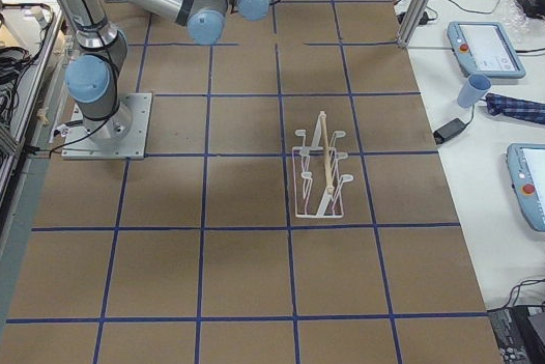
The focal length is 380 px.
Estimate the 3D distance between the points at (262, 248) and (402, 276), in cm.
36.8
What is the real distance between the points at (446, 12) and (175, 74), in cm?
117.8
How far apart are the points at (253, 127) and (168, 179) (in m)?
0.319
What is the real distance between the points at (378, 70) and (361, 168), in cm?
41.6
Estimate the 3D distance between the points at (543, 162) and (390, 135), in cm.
49.5
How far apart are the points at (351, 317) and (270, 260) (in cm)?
24.1
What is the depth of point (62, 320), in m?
0.941
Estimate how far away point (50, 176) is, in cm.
114.7
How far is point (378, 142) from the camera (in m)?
1.199
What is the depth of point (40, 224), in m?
1.065
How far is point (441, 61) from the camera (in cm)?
147.1
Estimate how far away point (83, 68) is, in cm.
103.2
